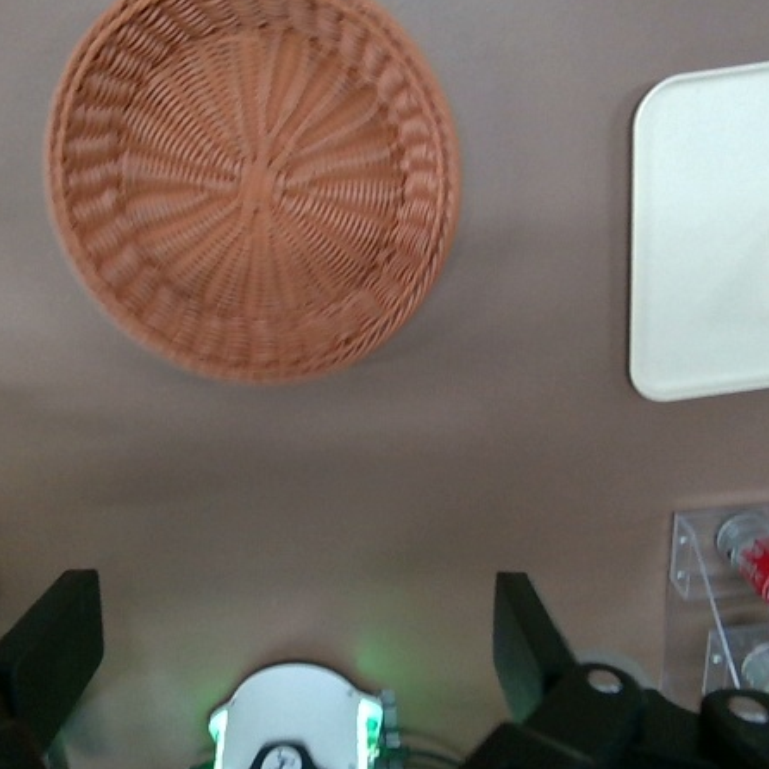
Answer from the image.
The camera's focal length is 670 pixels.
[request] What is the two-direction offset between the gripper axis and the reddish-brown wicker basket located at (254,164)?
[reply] You'd move 6.1 cm to the left and 14.7 cm up.
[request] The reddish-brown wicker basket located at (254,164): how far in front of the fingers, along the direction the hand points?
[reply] Estimated 37.4 cm.
